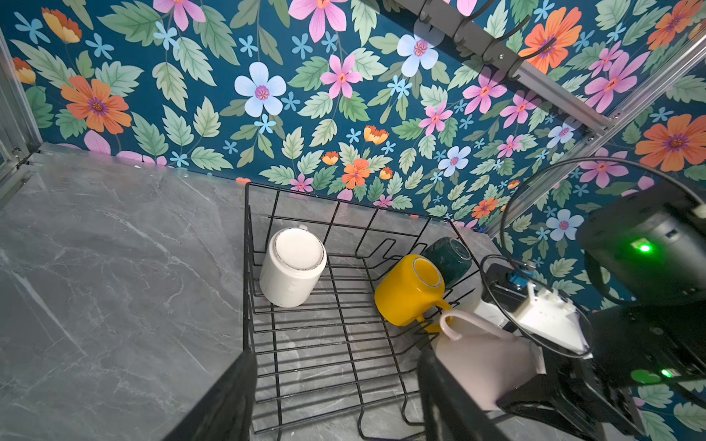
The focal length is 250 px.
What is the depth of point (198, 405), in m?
0.07
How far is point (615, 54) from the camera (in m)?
0.54
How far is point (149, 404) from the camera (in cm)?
25.7
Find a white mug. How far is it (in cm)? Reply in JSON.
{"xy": [295, 256], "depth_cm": 33.3}
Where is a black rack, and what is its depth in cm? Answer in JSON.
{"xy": [337, 362], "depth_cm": 36.2}
